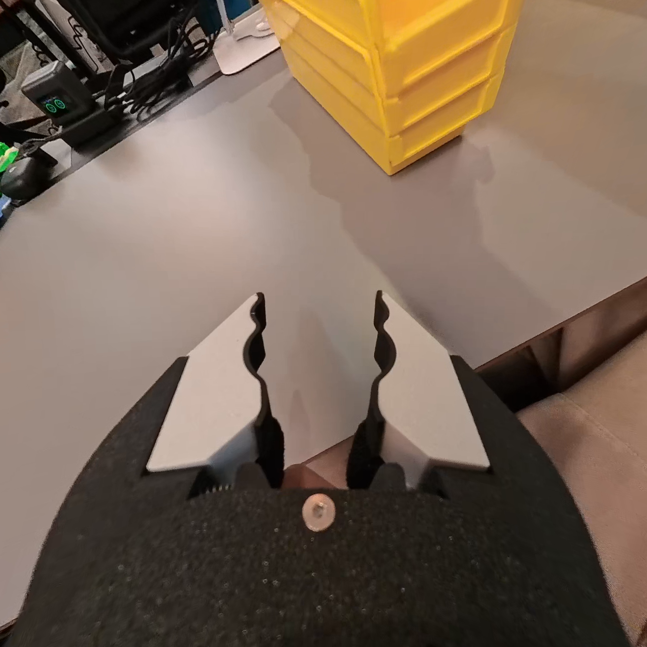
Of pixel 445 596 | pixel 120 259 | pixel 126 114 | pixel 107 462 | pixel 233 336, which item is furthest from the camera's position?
pixel 126 114

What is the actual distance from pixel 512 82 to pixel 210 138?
36.2 cm

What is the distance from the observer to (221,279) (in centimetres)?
27.4

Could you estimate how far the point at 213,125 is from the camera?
393mm

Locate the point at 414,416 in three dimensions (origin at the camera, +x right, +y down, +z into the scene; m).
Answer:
(0.024, 0.025, 0.072)

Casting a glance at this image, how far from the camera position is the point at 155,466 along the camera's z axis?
61mm

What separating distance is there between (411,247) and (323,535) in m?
0.219

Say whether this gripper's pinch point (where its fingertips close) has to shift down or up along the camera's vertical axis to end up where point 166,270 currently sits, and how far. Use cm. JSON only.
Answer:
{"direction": "up", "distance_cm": 4.4}

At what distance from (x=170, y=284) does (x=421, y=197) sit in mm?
266

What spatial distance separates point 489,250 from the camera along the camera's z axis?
20.7 cm

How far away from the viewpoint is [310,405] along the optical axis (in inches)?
7.89

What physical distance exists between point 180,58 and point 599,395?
0.727m

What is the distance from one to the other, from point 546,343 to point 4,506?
477 millimetres

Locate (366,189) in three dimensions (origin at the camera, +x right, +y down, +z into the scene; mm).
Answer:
(42, -130, 264)

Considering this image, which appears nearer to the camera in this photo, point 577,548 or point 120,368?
point 577,548

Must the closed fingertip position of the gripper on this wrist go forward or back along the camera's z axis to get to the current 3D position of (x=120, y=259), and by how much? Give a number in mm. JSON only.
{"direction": "forward", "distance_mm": 180}

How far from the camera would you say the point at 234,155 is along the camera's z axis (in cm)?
35.0

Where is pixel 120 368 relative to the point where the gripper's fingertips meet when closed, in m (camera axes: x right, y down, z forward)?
(-0.199, 0.058, 0.113)

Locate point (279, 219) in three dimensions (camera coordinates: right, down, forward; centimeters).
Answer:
(-4.5, -10.8, 28.2)

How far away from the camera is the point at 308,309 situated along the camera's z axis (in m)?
0.232

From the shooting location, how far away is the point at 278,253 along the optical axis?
0.265m

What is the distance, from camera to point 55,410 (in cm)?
26.8

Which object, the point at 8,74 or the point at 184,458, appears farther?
the point at 8,74

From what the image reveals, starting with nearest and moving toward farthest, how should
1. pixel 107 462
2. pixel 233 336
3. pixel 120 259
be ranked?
1. pixel 107 462
2. pixel 233 336
3. pixel 120 259

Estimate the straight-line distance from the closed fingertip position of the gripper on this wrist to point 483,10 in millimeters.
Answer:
212

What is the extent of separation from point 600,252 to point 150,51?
1.997 metres

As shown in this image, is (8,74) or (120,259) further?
(8,74)
